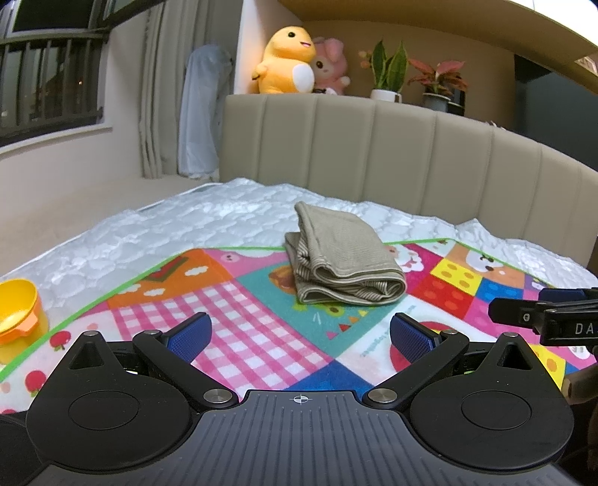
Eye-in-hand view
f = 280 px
Question: Give a pixel on the beige padded headboard, and its distance along the optical axis in centimetres. Return JSON.
Answer: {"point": [411, 157], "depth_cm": 74.2}

Question: Where in the image can you see the beige striped garment? Return JSON.
Answer: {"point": [342, 258]}

